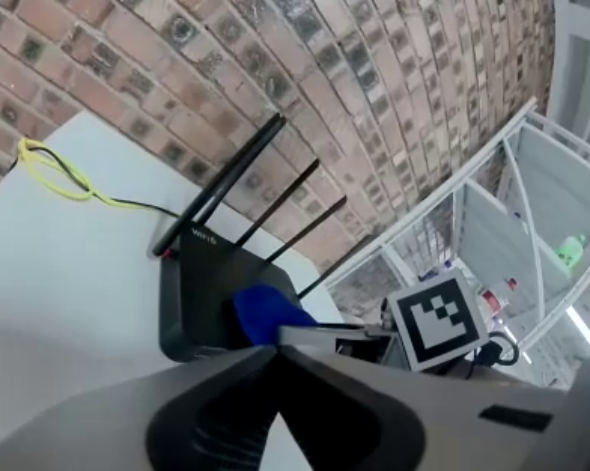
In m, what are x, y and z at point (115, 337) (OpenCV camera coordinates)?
(-0.155, 0.092, 0.155)

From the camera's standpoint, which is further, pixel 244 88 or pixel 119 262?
pixel 244 88

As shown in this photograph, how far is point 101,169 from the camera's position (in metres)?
0.252

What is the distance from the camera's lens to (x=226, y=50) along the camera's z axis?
12.82 inches

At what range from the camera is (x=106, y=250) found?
7.76 inches

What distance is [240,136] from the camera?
452 millimetres

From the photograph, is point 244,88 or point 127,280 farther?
point 244,88

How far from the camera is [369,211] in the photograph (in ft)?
2.666

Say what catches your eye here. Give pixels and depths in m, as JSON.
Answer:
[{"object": "router", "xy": [191, 301], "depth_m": 0.208}]

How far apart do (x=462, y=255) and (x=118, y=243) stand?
1768 millimetres

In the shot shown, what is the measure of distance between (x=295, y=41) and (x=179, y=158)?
337 mm

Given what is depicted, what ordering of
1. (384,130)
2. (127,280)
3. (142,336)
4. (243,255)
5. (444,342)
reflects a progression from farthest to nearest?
(384,130), (243,255), (127,280), (142,336), (444,342)

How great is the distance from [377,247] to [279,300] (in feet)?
2.359

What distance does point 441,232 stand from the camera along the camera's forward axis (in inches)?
48.49

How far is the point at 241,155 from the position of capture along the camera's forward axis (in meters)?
0.209

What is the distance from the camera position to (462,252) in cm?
133.1

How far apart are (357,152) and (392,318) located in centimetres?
52.7

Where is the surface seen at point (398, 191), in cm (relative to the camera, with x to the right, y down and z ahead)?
(38.4, -16.0, 80.1)
